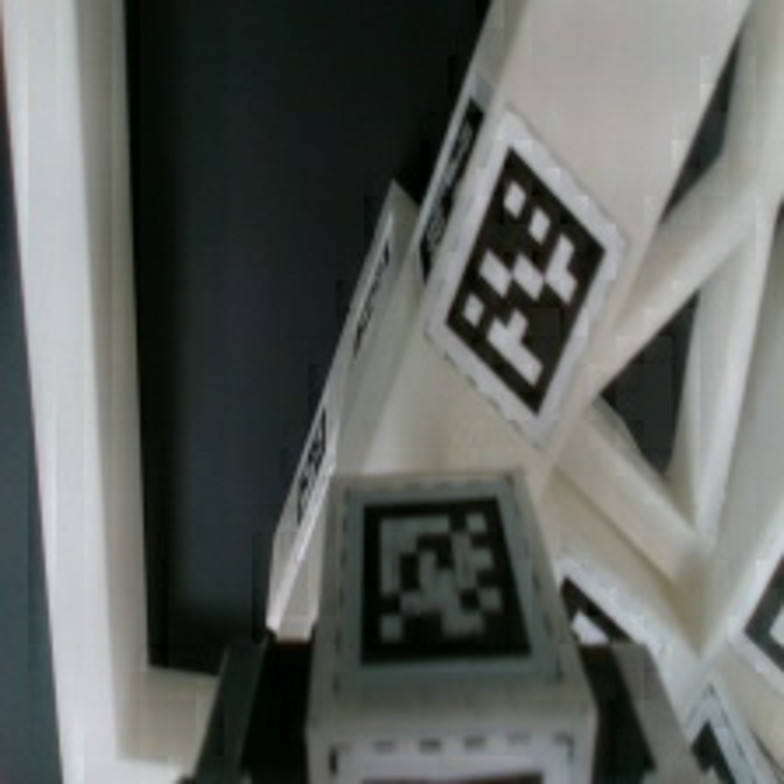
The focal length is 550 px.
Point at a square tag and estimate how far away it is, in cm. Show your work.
Location: (526, 274)
Edges: (448, 248), (598, 308)
Span in the image = sqrt((598 - 448)**2 + (308 - 248)**2) = 162 px
Physical span ~ 2.8 cm
Distance = focal length * physical span / span in the image = 550 * 2.8 / 162 = 9.5 cm
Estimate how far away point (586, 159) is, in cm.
9.4
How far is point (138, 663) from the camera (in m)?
0.225
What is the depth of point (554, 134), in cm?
9.3
